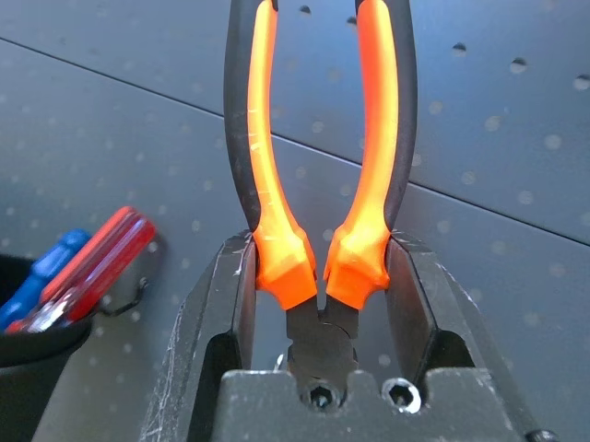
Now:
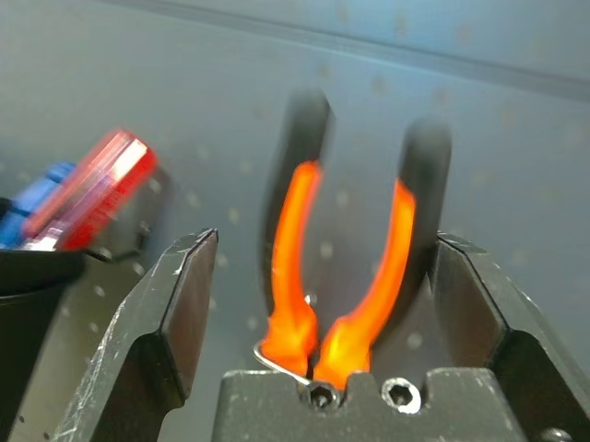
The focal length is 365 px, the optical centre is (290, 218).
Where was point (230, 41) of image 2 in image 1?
[220, 134]
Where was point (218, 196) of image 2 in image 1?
[208, 261]
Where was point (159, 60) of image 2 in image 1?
[160, 142]
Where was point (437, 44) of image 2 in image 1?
hidden
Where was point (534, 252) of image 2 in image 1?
hidden
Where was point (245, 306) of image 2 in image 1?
hidden
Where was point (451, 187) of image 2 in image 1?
hidden
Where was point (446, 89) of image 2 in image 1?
hidden
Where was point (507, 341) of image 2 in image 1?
on the gripper
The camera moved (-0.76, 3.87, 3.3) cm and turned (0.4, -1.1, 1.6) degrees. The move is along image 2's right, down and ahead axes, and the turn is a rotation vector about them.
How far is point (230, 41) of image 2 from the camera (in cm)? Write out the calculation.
In image 1: (220, 134)
Lens distortion: small
With the camera's turn undone = (220, 134) rotated by (-0.4, 1.1, -1.6) degrees = (225, 139)
Shift in y = 139 - 41 = 98 px
Pixels from centre = 139 - 218 = -79 px
Depth = (focal length * move down - pixels from centre * move ahead) / shift = (365 * 3.87 - (-79) * 3.3) / 98 = (1412.55 - (-260.7)) / 98 = 1673.25 / 98 = 17.1 cm
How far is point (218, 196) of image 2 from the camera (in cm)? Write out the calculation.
In image 1: (208, 261)
Lens distortion: small
With the camera's turn undone = (208, 261) rotated by (-0.4, 1.1, -1.6) degrees = (217, 266)
Shift in y = 266 - 196 = 70 px
Pixels from centre = 266 - 218 = 48 px
Depth = (focal length * move down - pixels from centre * move ahead) / shift = (365 * 3.87 - 48 * 3.3) / 70 = (1412.55 - 158.4) / 70 = 1254.15 / 70 = 17.9 cm
